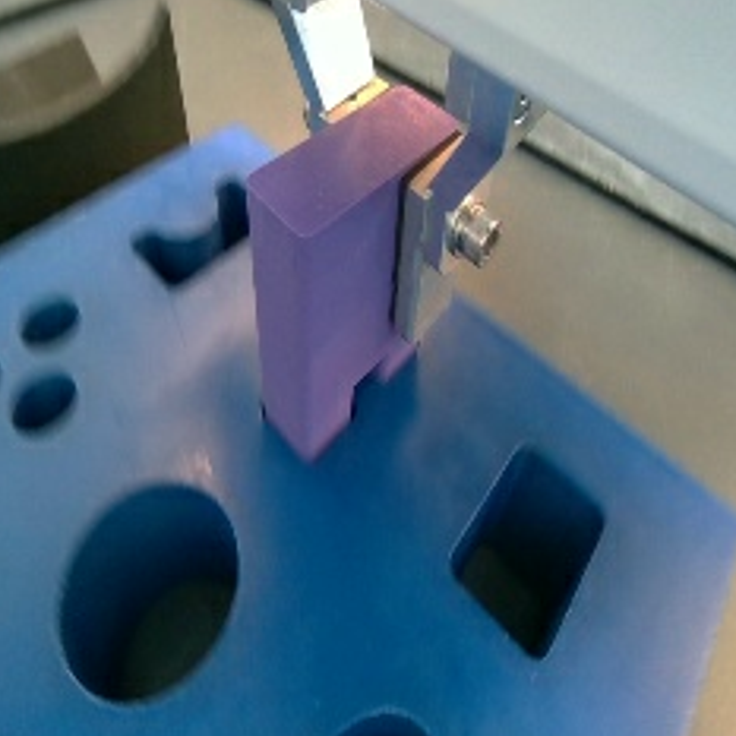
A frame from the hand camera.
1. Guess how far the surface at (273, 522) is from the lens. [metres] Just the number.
0.129
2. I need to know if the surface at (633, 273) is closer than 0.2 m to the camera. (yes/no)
no
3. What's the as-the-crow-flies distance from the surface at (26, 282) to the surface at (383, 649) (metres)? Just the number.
0.150
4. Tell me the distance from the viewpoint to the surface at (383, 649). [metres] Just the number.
0.115
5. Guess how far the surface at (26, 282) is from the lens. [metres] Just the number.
0.166
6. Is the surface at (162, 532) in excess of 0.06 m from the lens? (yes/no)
yes
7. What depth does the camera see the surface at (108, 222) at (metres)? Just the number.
0.186
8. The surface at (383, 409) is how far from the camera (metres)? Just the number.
0.151
